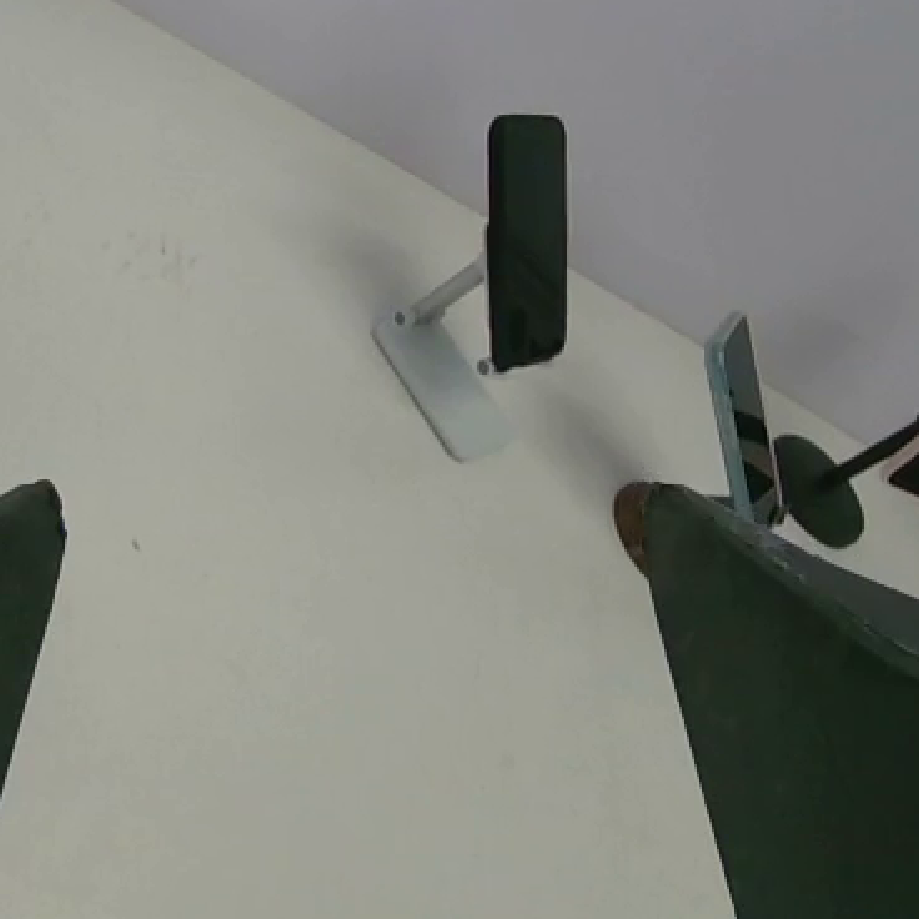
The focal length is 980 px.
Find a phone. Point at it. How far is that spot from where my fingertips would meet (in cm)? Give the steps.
Where the fingertips would meet: at (349, 503), depth ≈ 14.9 cm
Phone: at (523, 248), depth ≈ 58.3 cm
Forward = object depth - fingertip depth = 58.3 - 14.9 = 43.4 cm
Right of the fingertips ≈ 9.8 cm
Down from the fingertips ≈ -10.1 cm
Straight-line distance = √(forward² + right² + down²) = √(43.4² + 9.8² + (-10.1)²) = 45.6 cm
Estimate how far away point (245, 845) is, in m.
0.412
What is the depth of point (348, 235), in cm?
70.5
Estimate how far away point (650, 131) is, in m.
0.768
